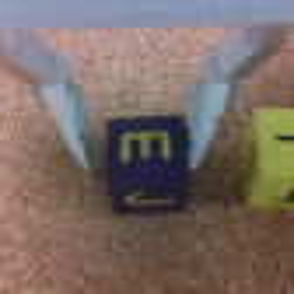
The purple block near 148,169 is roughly 0.034 meters across.
